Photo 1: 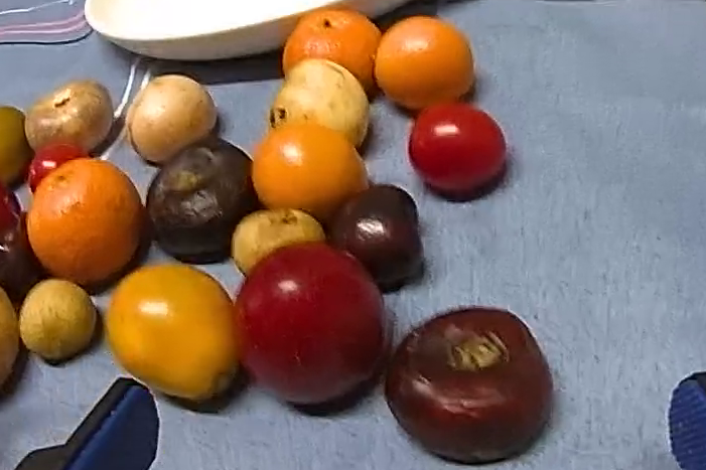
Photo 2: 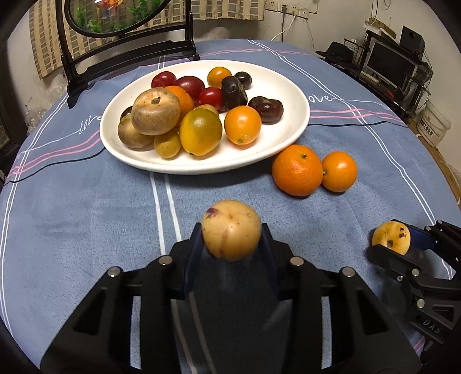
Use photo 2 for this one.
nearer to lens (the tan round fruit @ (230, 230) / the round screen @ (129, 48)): The tan round fruit
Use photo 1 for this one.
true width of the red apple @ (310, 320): 1.4 inches
